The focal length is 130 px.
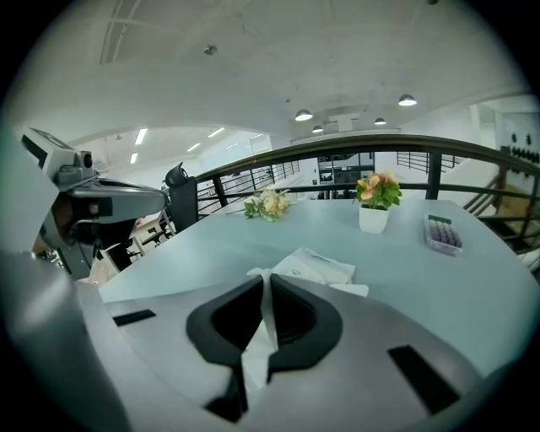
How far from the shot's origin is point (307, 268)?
16.6cm

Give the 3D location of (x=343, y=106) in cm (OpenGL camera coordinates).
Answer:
(287.8, 424.4, -375.5)

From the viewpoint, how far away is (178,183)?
94.5cm

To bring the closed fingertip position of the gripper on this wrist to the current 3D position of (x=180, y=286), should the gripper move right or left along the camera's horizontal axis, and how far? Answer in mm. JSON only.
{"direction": "left", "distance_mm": 192}

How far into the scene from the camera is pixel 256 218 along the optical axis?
1.606 ft

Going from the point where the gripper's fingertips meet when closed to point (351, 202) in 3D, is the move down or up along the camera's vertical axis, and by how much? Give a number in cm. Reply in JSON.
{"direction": "up", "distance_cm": 9.6}

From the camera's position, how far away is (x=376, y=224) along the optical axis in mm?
247

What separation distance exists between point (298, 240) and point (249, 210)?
0.858 ft

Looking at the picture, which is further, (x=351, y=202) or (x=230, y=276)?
(x=351, y=202)

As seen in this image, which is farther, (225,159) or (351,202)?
(225,159)

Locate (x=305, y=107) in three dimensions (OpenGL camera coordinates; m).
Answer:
(1.304, 3.995, -3.893)

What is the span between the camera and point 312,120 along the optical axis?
15.458 feet

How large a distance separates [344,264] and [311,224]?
0.648ft

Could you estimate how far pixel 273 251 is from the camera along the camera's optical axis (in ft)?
0.96

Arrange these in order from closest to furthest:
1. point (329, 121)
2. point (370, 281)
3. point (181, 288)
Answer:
point (370, 281)
point (181, 288)
point (329, 121)

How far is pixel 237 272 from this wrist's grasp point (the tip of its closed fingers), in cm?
16.9

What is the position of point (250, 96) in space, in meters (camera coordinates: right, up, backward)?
(-0.582, 3.256, -2.780)

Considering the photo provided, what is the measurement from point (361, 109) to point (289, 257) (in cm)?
644.8

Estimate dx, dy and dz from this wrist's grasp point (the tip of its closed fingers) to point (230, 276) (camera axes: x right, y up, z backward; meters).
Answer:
(-0.075, -0.075, -0.132)

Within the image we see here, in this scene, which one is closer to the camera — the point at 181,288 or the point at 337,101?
the point at 181,288

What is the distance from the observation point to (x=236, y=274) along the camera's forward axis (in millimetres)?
240

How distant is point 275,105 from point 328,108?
2196 mm

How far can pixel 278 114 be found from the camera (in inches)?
157.17

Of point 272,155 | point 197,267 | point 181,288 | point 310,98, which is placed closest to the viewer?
point 181,288

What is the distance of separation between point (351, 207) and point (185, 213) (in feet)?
3.84

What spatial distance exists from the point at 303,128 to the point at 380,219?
653.5 centimetres

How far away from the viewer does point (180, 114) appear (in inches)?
67.27
